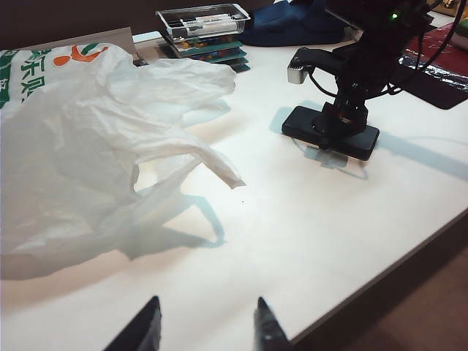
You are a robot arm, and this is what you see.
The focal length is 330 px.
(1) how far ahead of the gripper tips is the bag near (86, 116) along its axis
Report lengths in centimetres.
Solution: ~19.7 cm
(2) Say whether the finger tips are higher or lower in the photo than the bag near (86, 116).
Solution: Lower
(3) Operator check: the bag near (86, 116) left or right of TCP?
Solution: Left
